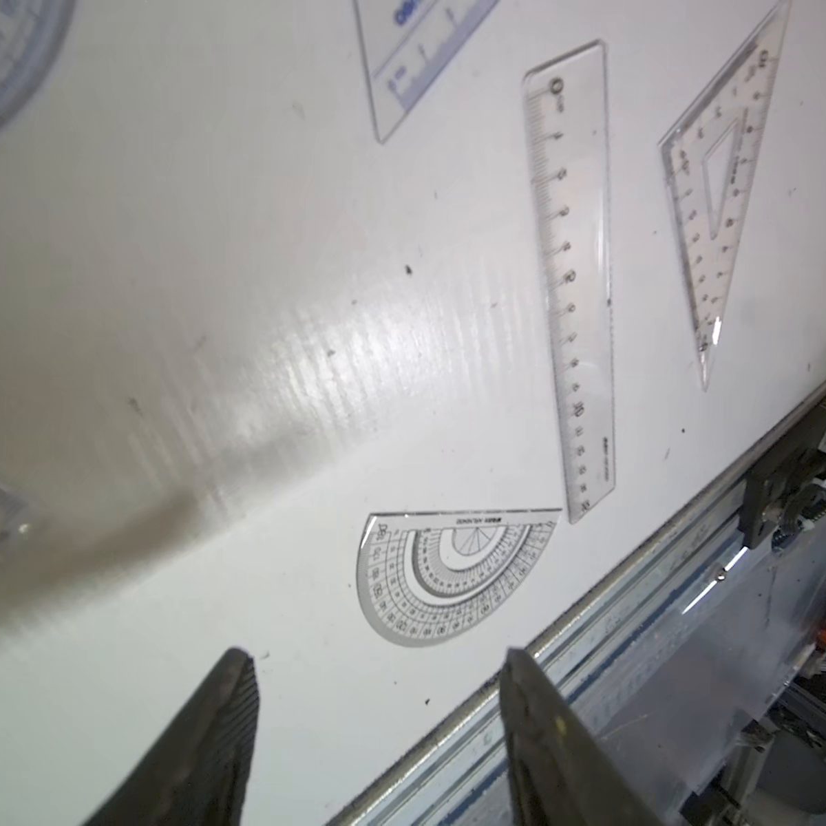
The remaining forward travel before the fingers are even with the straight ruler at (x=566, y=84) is 8.4 cm.
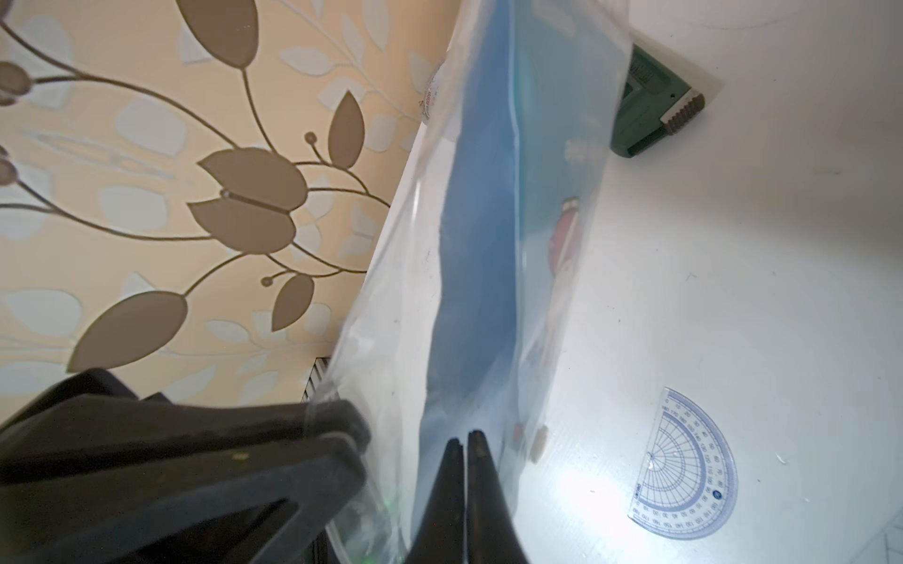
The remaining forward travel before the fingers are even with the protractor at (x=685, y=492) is 6.2 cm.
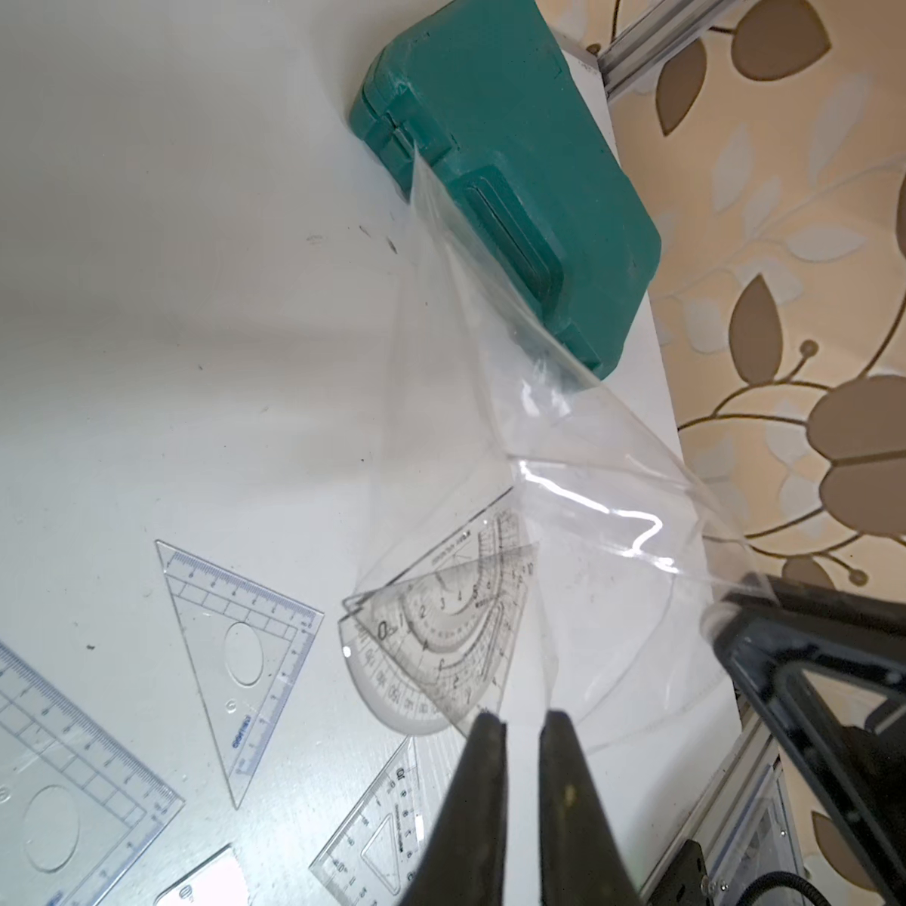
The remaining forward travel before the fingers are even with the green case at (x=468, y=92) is 31.7 cm.
